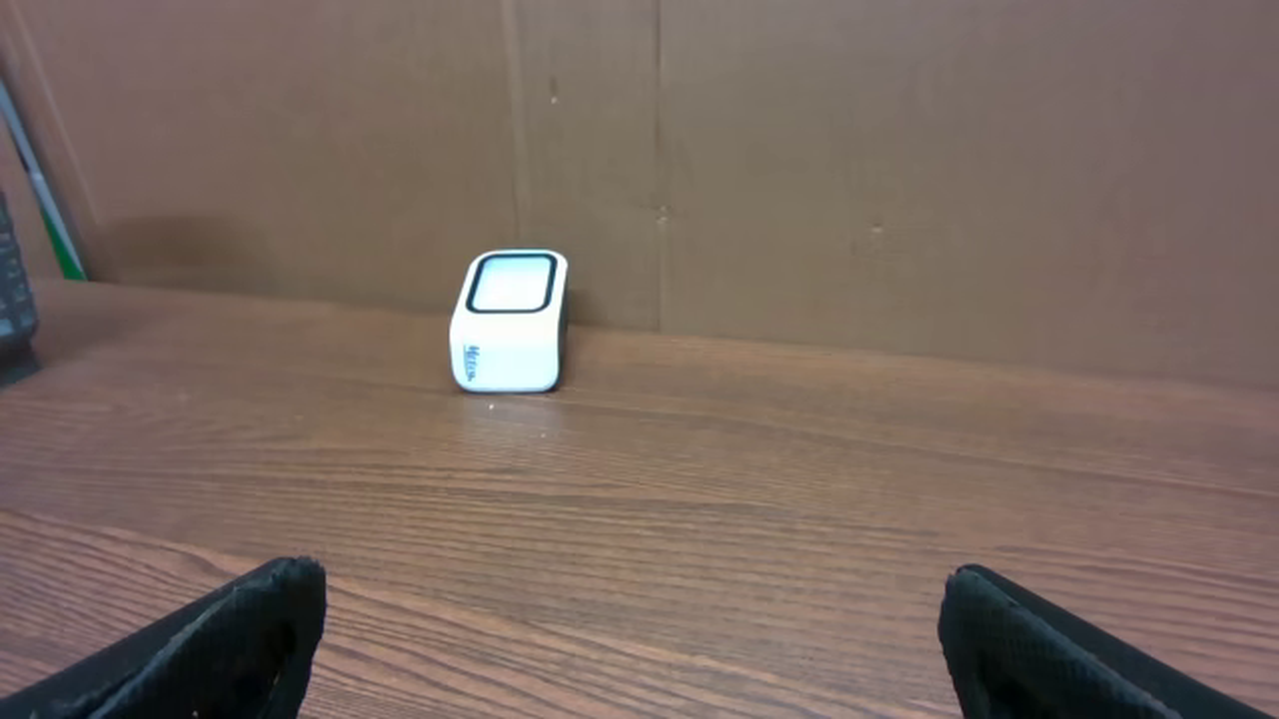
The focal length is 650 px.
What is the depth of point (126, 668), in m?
0.062
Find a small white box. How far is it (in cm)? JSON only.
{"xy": [508, 326], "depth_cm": 52.7}
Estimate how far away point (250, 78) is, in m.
0.683
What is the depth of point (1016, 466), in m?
0.438
